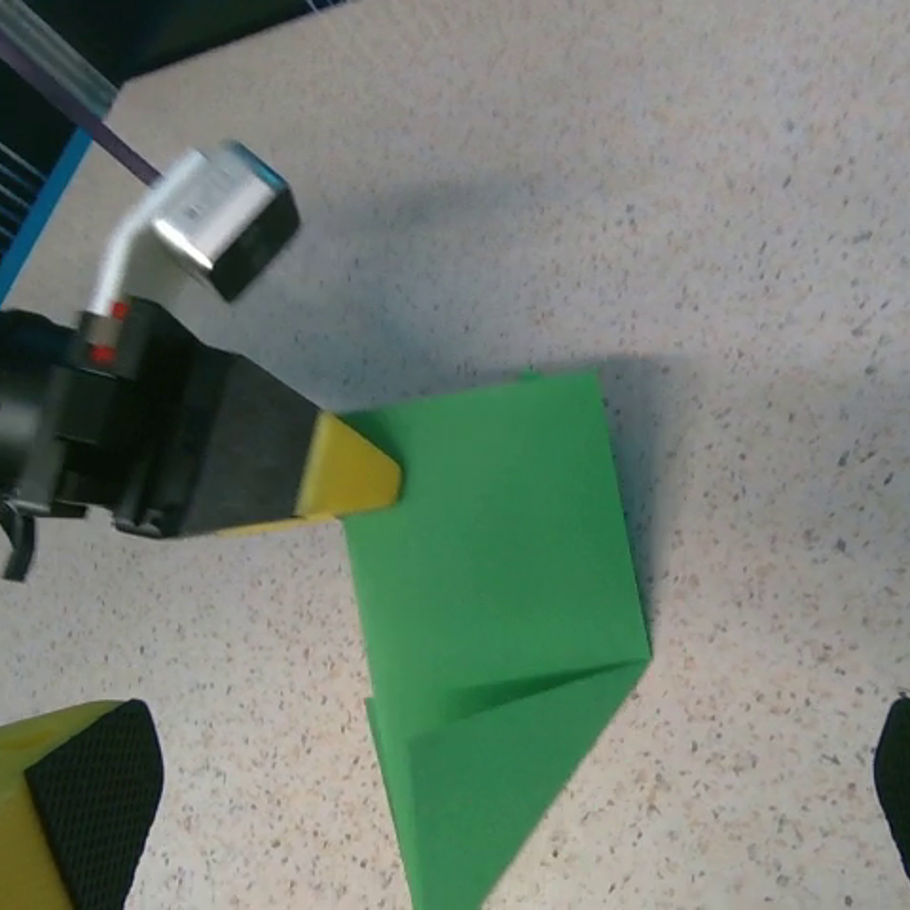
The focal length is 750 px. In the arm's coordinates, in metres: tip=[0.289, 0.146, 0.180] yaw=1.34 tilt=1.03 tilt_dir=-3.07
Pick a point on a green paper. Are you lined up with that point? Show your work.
Green paper: at (495, 586)
Spot straight below the gripper: (767, 810)
Error right in the picture ≈ -0.072 m
Error up in the picture ≈ 0.071 m
Picture right, in the arm's axes = (cos(yaw), sin(yaw)) = (cos(1.34), sin(1.34)) = (0.229, 0.973)
Picture up, in the arm's axes = (-sin(yaw), cos(yaw)) = (-0.973, 0.229)
Move = error right × picture right + error up × picture up = -0.072 × (0.229, 0.973) + 0.071 × (-0.973, 0.229) = (-0.086, -0.054) m
Goal = tip + move = (0.289, 0.146) + (-0.086, -0.054) = (0.203, 0.092) m
Length of the move = √((-0.086)² + (-0.054)²) = 0.102 m
Lined up (within 0.02 m)? 0.102 ≥ 0.02, so no
